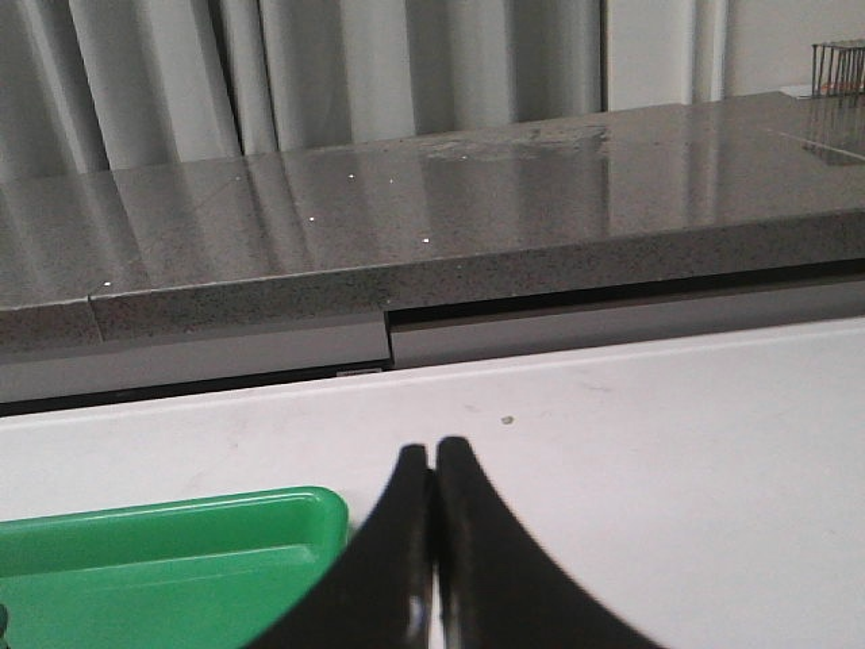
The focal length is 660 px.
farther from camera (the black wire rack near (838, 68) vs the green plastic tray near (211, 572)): The black wire rack
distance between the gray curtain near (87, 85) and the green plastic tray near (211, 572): 99.4 centimetres
